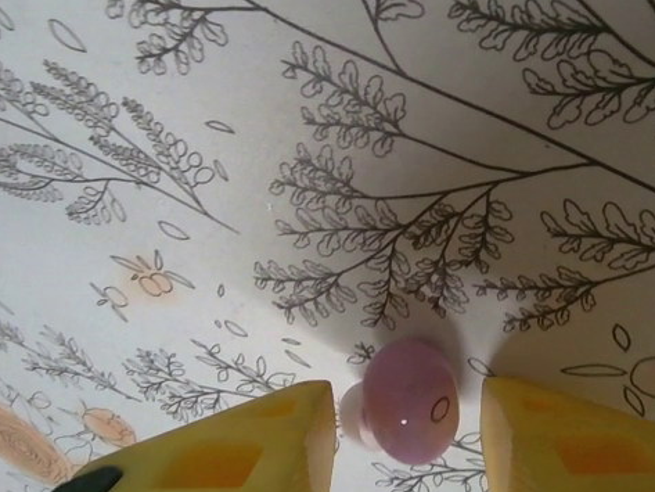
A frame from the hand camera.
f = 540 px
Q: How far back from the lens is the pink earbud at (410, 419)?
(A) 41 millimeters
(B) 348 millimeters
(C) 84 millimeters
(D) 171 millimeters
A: C
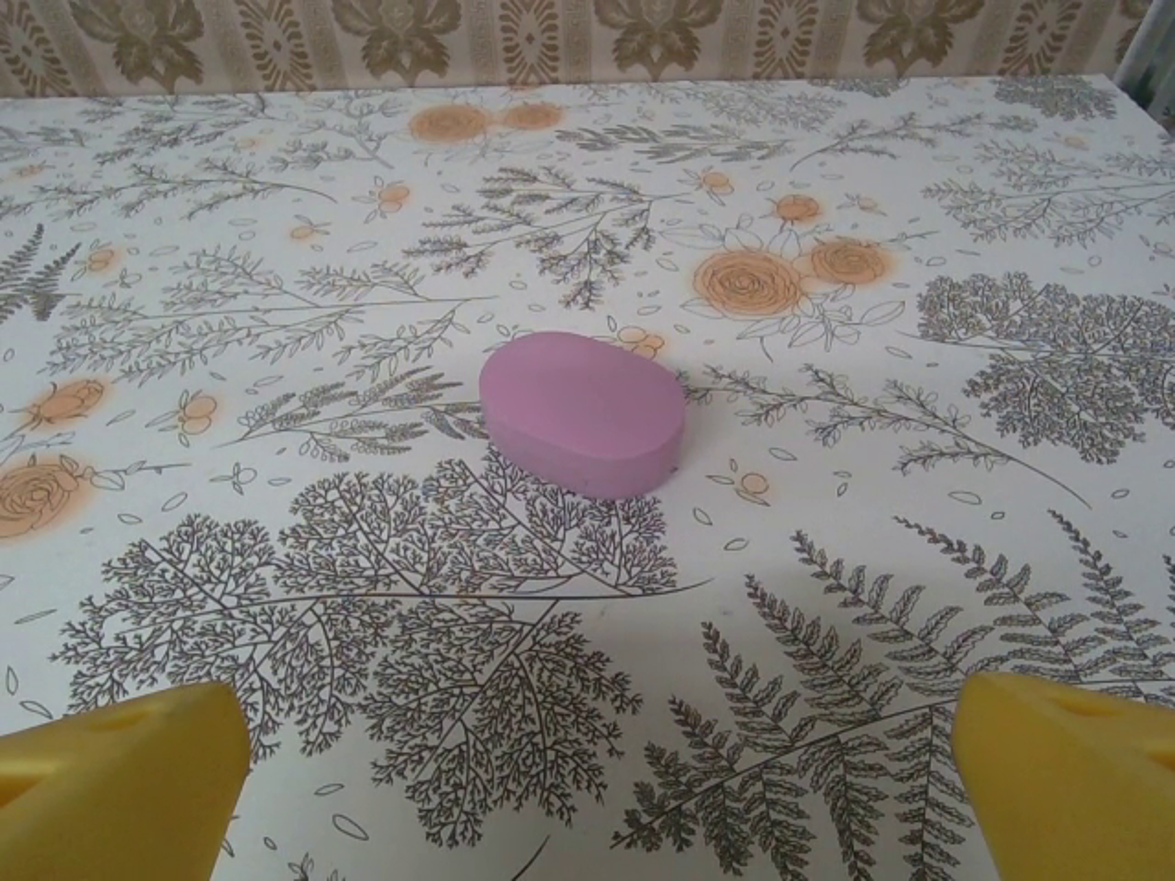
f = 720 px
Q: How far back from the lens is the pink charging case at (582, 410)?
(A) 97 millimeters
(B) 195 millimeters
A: B
